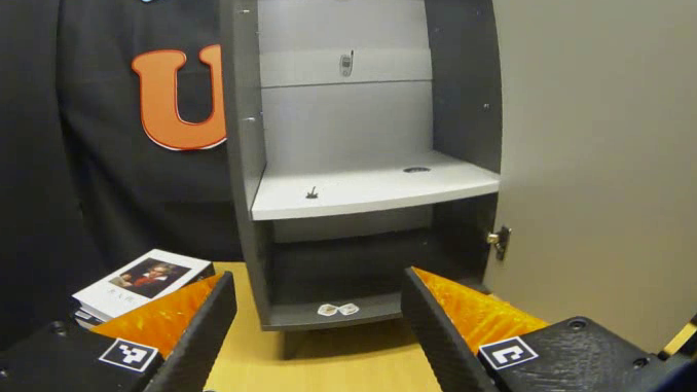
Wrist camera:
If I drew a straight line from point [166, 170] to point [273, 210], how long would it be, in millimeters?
554 millimeters
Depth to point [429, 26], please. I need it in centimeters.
58.1 centimeters
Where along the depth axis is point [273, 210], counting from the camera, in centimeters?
37.0 centimeters
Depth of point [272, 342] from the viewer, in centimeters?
54.8 centimeters
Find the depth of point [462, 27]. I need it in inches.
18.0 inches
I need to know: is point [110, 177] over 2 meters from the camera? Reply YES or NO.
NO
